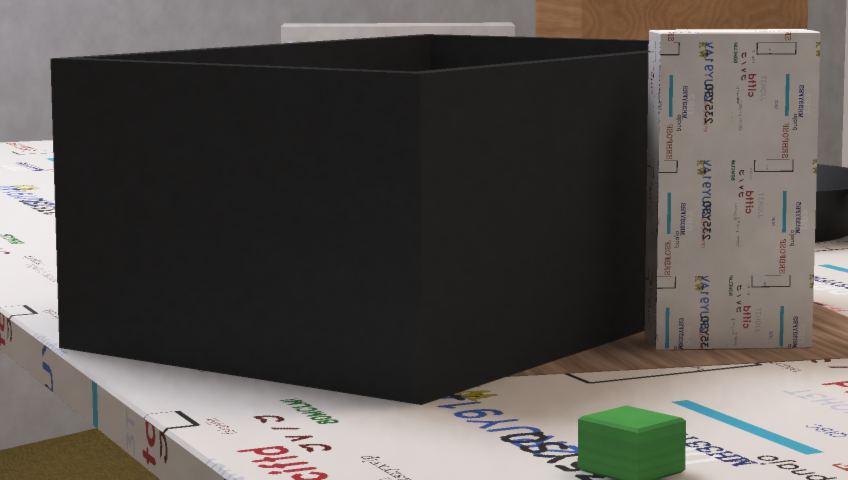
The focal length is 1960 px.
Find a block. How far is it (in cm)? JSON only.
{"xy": [631, 444], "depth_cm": 85.6}
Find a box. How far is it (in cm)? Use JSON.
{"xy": [731, 188], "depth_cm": 113.0}
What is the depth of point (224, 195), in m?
1.07
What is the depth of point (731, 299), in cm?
114.0
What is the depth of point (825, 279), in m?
1.39
